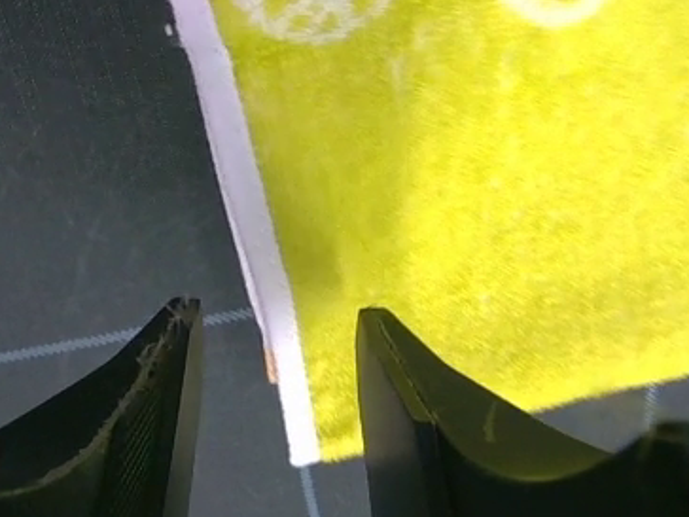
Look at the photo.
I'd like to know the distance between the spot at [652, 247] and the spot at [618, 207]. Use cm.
1.3 centimetres
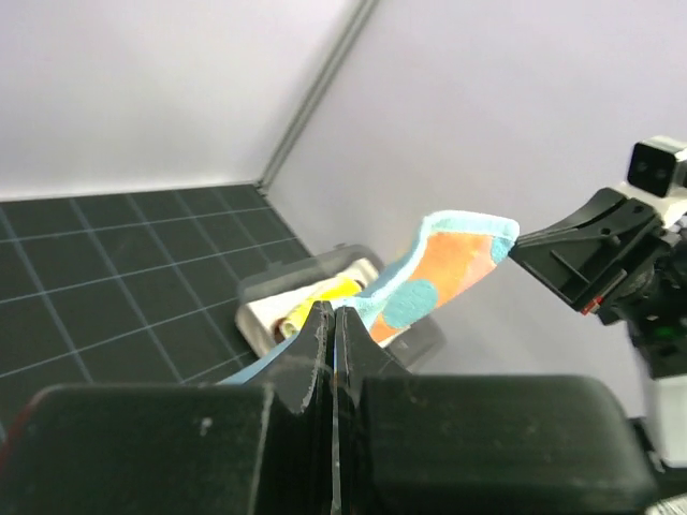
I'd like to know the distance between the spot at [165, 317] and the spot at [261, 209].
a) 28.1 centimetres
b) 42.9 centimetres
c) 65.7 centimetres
b)
